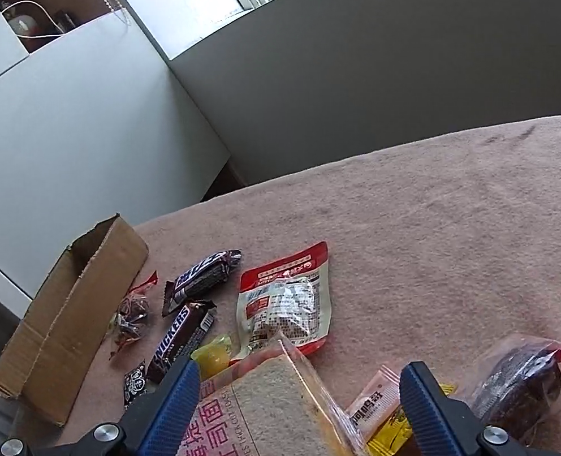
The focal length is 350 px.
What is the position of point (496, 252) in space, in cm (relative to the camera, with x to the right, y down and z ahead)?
(13.1, 1.1, 18.2)

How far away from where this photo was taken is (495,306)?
158 mm

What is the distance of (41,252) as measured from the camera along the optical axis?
0.474 m

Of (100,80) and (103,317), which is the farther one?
(100,80)

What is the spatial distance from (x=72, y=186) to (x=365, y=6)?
64.8 cm

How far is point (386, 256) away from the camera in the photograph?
0.744ft

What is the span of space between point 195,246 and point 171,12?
792 millimetres

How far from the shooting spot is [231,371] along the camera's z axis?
170 millimetres

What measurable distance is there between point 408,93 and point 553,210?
1.918 ft

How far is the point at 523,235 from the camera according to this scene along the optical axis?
0.178 meters

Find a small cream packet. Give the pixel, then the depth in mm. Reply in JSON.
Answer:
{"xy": [371, 406], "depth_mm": 151}

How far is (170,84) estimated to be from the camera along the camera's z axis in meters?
0.793

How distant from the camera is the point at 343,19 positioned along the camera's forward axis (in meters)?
0.611

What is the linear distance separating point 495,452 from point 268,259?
24.2cm

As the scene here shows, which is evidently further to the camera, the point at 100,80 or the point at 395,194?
the point at 100,80

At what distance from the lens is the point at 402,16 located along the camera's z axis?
22.37 inches

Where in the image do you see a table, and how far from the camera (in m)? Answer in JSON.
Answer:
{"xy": [549, 211], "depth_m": 0.178}

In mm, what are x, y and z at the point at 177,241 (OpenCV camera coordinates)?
(-124, 15, 406)

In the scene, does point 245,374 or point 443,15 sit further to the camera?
point 443,15

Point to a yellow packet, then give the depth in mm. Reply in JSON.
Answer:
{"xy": [391, 434], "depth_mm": 129}
